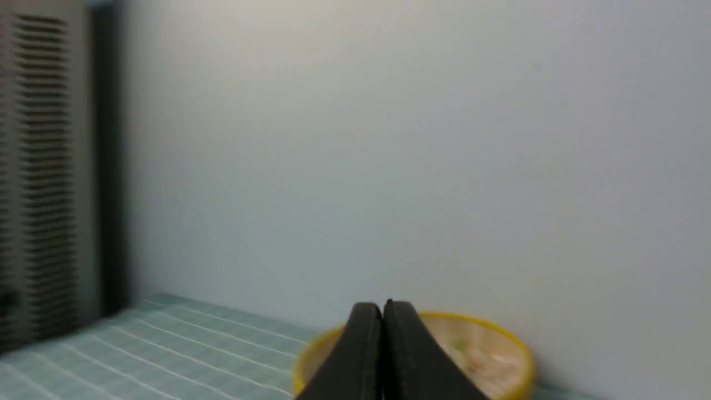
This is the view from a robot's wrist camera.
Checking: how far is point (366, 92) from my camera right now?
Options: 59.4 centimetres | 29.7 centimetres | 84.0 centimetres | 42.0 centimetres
59.4 centimetres
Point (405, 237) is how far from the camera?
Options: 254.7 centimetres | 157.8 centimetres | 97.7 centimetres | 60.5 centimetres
60.5 centimetres
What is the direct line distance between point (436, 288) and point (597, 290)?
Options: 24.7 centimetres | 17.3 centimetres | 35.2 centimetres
17.3 centimetres
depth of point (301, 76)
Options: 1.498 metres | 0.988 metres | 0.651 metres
0.651 metres
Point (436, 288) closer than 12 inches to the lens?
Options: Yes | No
No
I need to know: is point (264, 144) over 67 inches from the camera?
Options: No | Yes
No
